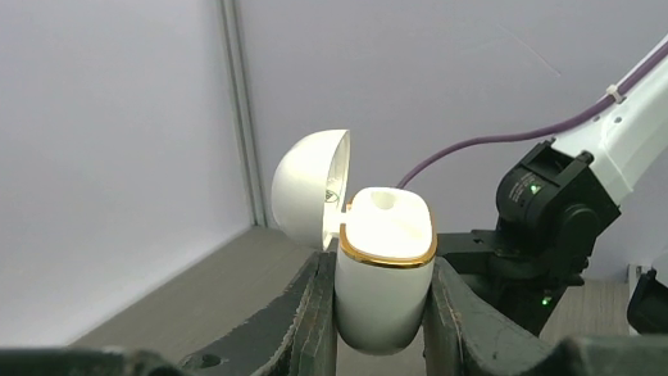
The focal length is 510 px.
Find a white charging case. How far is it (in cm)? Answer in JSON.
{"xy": [384, 232], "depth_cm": 11.2}
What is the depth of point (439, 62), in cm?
80.6
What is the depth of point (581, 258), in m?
0.375
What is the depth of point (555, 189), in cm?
35.6
